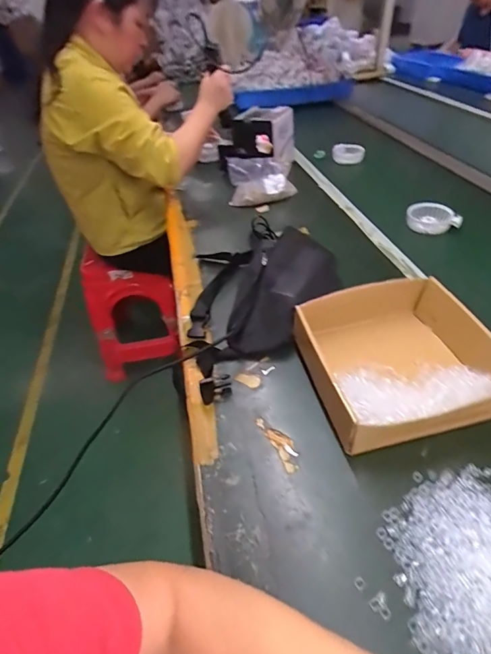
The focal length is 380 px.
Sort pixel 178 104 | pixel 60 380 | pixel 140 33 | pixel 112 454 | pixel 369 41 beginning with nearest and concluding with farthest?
pixel 140 33
pixel 112 454
pixel 60 380
pixel 178 104
pixel 369 41

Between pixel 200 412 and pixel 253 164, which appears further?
pixel 253 164

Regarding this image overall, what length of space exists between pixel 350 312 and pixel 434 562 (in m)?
0.31

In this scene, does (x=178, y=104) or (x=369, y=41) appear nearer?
(x=178, y=104)

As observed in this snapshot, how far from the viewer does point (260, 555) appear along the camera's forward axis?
0.37 meters

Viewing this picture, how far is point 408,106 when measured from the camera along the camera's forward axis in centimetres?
201.6

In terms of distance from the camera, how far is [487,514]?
1.172ft

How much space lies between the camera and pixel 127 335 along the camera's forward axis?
4.488 ft

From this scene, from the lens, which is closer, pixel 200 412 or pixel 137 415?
pixel 200 412

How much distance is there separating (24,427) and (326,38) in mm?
2339

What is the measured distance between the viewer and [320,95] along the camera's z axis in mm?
1666

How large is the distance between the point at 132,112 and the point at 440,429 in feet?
2.97

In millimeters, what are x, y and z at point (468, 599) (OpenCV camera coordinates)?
(180, 220, 307)

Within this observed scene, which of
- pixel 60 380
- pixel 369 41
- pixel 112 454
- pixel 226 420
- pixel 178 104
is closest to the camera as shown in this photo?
pixel 226 420

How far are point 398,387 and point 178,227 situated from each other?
25.93 inches

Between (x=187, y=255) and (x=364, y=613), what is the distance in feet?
2.12

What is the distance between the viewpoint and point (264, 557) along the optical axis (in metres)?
0.36

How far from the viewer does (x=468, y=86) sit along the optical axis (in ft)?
5.47

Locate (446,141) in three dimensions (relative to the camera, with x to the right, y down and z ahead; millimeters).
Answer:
(964, -889, 1818)

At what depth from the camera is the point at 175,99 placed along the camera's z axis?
1.63 meters

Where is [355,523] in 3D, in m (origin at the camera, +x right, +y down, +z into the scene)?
(0.109, 0.196, 0.379)

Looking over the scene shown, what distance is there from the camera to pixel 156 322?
136.4 cm

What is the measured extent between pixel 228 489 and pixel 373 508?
0.501ft
